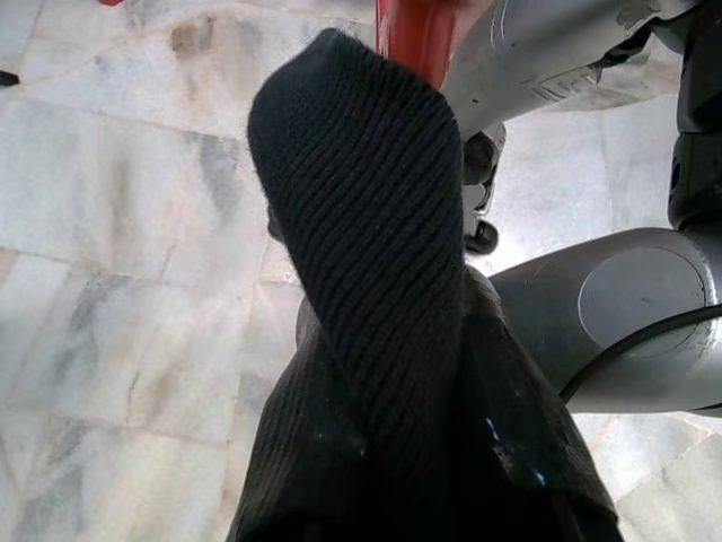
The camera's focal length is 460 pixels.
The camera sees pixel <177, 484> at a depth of 820 millimeters.
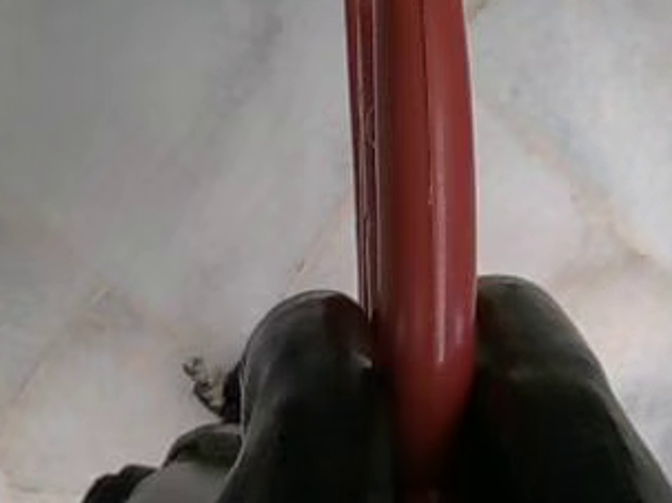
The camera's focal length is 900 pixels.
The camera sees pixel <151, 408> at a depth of 611 millimeters.
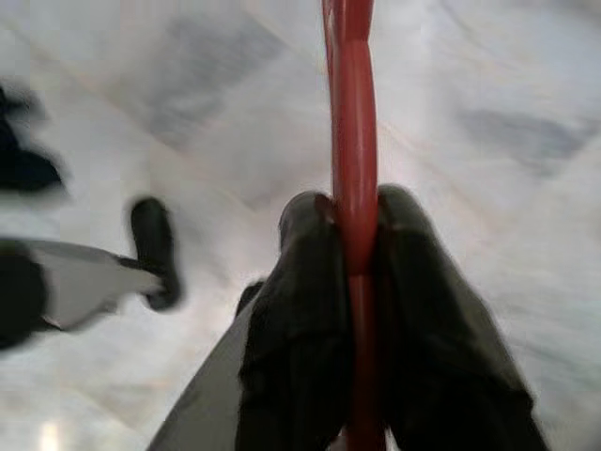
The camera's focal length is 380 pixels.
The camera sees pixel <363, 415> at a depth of 66 millimeters.
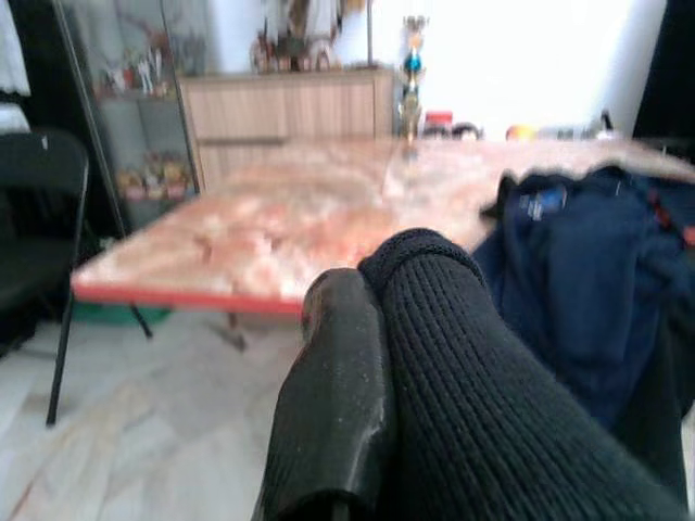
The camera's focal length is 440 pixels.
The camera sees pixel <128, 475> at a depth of 1054 millimeters.
